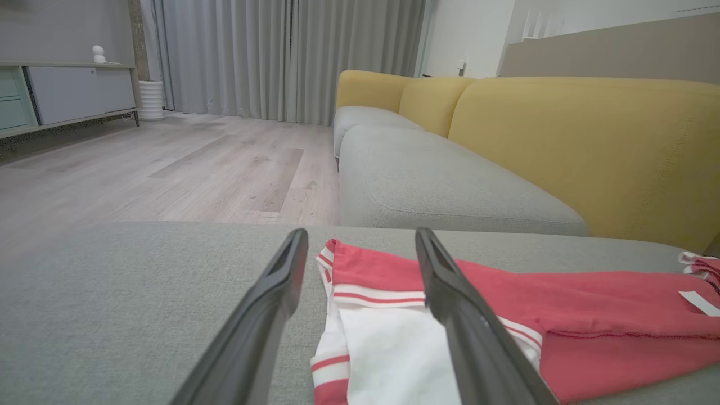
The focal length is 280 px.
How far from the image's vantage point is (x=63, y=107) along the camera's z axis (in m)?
1.581

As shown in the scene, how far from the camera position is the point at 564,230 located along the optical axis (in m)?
0.617

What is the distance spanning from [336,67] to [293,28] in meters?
0.620

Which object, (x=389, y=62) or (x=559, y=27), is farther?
(x=389, y=62)

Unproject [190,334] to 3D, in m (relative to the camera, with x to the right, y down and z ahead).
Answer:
(-0.124, 0.089, 0.198)

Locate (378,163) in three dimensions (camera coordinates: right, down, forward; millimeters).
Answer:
(56, -148, 803)

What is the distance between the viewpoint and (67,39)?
1862 millimetres

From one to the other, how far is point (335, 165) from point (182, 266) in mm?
1727

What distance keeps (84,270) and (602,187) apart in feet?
3.177

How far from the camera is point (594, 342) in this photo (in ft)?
0.682

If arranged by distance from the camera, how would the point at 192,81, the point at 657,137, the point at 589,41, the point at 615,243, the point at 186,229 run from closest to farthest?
the point at 186,229 < the point at 615,243 < the point at 657,137 < the point at 589,41 < the point at 192,81

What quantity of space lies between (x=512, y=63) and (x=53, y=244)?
77.73 inches

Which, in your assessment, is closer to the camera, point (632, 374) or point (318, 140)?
point (632, 374)

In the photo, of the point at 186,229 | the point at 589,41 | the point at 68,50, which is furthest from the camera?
the point at 68,50

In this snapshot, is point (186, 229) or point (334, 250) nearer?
point (334, 250)

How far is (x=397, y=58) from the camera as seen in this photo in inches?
129.68

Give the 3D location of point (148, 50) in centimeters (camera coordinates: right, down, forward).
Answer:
(-222.7, -172.8, 279.7)

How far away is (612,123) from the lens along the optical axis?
654 millimetres

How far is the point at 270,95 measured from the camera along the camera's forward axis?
3.314m

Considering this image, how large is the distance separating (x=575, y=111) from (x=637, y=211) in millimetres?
334

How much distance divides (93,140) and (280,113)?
1957 millimetres

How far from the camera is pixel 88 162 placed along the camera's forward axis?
1.471 m

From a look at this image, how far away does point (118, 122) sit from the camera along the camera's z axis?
7.789 ft
